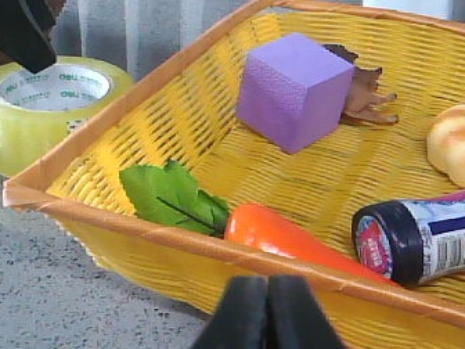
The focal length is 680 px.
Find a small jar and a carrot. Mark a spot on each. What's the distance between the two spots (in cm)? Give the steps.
Small jar: at (413, 241), depth ≈ 36.4 cm
Carrot: at (256, 225), depth ≈ 35.9 cm
Gap in the image plane ≈ 8.4 cm
Depth gap = 36.4 - 35.9 = 0.5 cm
Total distance = √(gap in the image plane² + depth gap²) = √(8.4² + 0.5²) = 8.4 cm
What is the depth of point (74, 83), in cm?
53.0
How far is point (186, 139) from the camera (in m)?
0.472
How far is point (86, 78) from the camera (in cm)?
52.6
